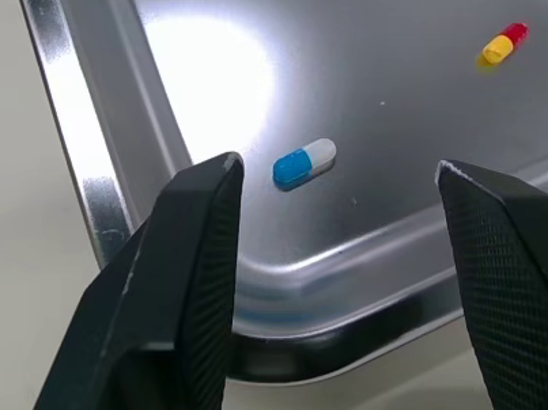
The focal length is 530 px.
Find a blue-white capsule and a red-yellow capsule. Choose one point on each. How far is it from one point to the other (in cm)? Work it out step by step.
Blue-white capsule: pixel (307, 162), depth ≈ 16.9 cm
Red-yellow capsule: pixel (501, 46), depth ≈ 19.2 cm
Difference across the image ≈ 8.1 cm
Depth difference = 19.2 - 16.9 = 2.3 cm
Total distance = sqrt(difference across the image^2 + depth difference^2) = sqrt(8.1^2 + 2.3^2) = 8.4 cm
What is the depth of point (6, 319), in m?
0.148
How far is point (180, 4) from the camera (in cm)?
18.6
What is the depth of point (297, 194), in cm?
16.7
